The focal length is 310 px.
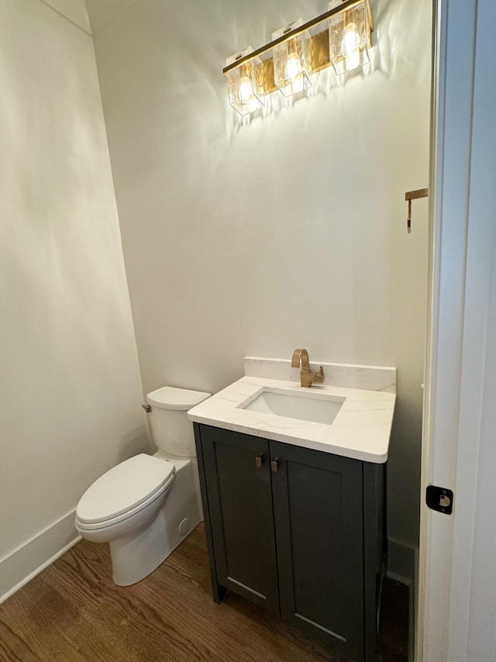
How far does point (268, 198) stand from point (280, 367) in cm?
81

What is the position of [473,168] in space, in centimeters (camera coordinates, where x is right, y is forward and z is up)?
(37, 51, 27)

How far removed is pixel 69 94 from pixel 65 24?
13.7 inches

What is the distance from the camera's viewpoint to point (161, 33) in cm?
158

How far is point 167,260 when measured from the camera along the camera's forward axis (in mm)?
1837

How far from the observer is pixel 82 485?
1872 millimetres

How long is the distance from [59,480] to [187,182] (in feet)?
5.93

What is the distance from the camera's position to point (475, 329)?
54cm

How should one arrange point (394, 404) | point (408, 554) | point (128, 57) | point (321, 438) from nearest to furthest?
point (321, 438) → point (394, 404) → point (408, 554) → point (128, 57)

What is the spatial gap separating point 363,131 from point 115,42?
1553 mm

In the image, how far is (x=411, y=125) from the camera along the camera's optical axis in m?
1.12

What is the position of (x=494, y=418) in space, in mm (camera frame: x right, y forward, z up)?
(443, 556, -158)

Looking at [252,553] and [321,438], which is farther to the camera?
[252,553]

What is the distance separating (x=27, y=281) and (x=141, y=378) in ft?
3.03

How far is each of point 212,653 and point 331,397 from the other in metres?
1.09

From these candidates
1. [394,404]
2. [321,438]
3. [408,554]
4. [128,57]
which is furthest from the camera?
[128,57]

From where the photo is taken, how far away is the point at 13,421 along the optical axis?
1556 millimetres

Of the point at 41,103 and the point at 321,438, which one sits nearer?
the point at 321,438

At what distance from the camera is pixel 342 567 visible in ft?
3.37

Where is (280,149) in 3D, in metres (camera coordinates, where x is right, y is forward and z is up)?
(0.15, 1.38, 0.81)

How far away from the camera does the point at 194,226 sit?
169 cm

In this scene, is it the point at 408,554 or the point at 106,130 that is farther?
the point at 106,130

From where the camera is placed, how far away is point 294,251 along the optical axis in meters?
1.43
